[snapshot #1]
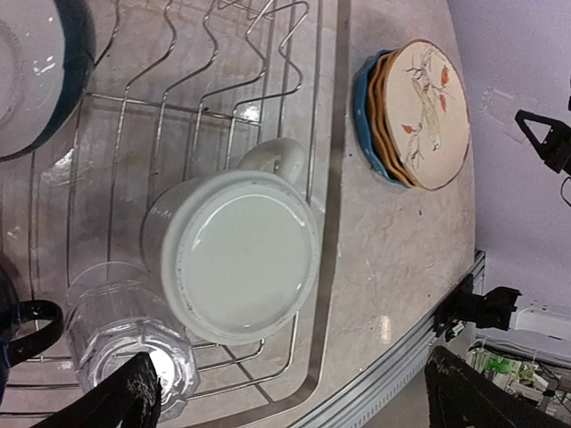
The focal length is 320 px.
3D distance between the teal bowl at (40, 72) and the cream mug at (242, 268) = 14.0 cm
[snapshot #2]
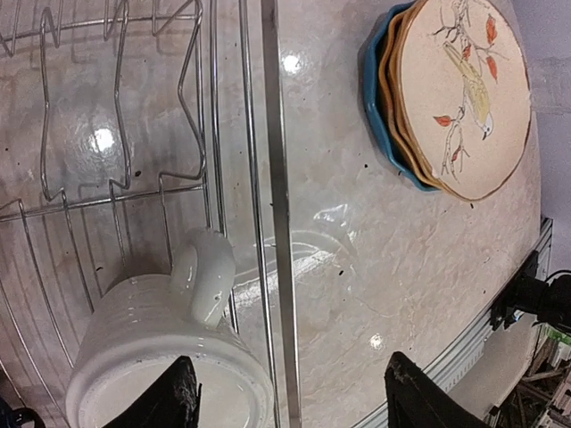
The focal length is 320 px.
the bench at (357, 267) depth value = 29.1 cm
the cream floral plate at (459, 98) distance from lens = 23.9 cm
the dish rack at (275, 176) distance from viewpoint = 23.6 cm
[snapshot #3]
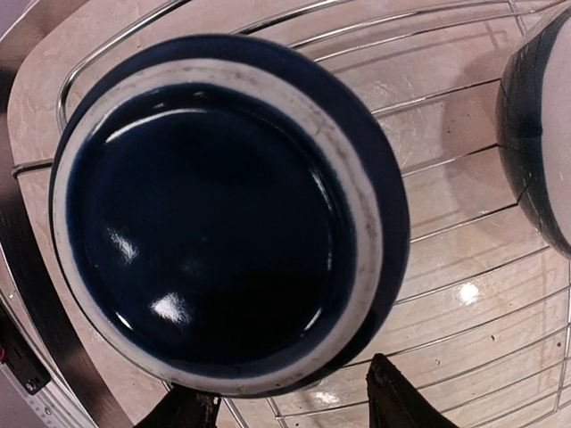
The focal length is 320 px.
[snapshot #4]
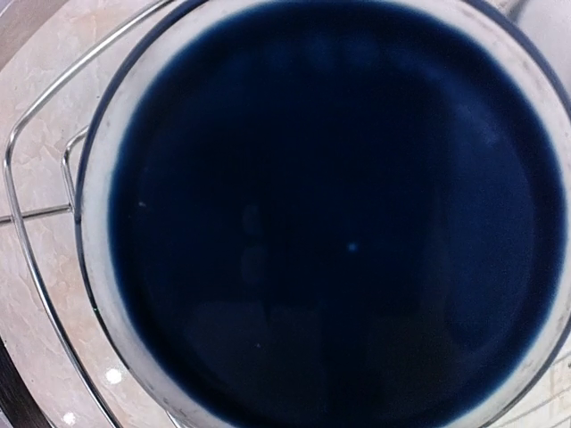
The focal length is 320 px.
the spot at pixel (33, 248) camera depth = 18.1 cm
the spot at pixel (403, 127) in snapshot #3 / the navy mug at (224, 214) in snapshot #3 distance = 12.7 cm
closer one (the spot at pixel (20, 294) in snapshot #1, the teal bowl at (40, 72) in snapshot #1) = the teal bowl at (40, 72) in snapshot #1
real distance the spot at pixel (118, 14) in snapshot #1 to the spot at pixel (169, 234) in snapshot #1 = 20.1 cm
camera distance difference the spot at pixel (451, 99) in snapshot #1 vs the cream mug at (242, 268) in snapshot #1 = 23.7 cm
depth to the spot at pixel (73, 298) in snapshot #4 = 17.8 cm
